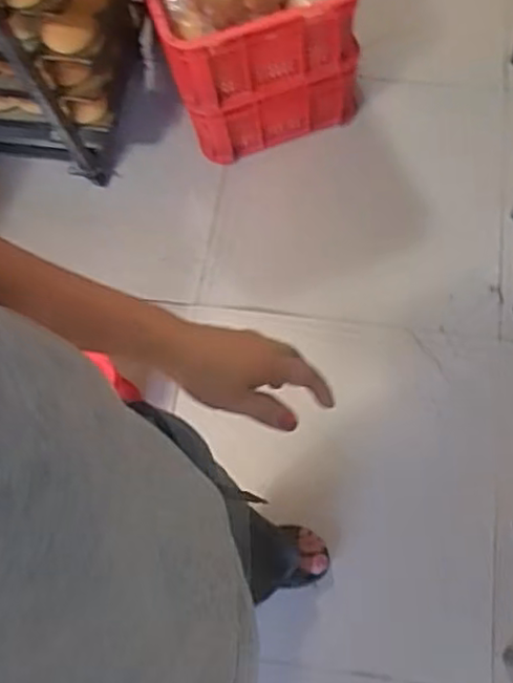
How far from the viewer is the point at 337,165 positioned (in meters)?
1.392

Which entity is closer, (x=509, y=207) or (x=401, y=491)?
(x=401, y=491)

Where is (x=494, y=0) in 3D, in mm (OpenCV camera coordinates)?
(534, -767, 1421)

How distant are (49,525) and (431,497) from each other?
1.020m

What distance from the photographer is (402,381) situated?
4.105 feet

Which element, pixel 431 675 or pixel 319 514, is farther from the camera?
pixel 319 514

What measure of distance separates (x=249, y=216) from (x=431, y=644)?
33.21 inches

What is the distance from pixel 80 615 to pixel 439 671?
1.001 m

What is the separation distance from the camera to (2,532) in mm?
228

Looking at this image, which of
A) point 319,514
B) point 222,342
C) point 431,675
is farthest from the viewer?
point 319,514

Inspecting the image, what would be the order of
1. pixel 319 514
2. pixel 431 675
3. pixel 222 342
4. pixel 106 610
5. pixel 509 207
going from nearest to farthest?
pixel 106 610, pixel 222 342, pixel 431 675, pixel 319 514, pixel 509 207

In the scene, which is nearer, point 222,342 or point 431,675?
point 222,342

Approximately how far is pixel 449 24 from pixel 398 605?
1201mm

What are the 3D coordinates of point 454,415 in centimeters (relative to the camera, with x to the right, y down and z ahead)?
(35.7, 12.7, 120.4)

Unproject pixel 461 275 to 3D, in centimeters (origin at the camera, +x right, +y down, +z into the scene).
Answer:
(41.0, -13.7, 131.9)

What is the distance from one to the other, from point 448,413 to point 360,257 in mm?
360

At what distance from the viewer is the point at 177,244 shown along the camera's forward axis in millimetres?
1400

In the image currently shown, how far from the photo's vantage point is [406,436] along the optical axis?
1217 mm

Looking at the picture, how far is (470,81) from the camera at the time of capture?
4.649ft

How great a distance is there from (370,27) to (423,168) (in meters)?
0.350

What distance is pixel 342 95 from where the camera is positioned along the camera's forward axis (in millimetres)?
1330

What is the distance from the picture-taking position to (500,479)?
115.0 centimetres

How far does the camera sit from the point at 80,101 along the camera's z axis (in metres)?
1.203
